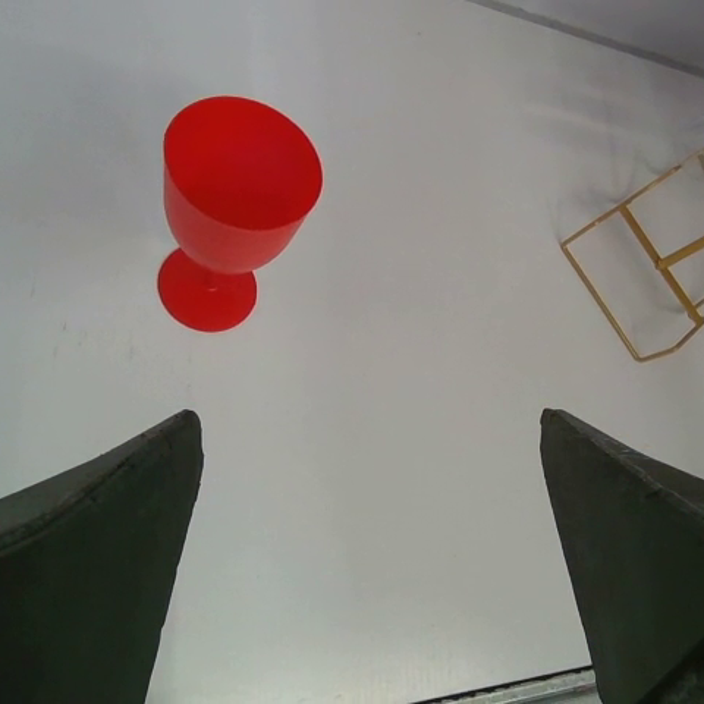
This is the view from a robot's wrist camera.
(1) How wide is the red plastic goblet, for grasping purposes?
Solution: About 0.073 meters across.
(2) How much distance separates the camera from the red plastic goblet?
Solution: The depth is 0.330 meters.
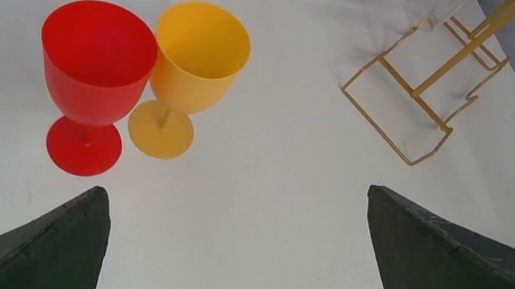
(3) How much distance separates the camera from the red plastic goblet?
Solution: The depth is 0.368 meters.
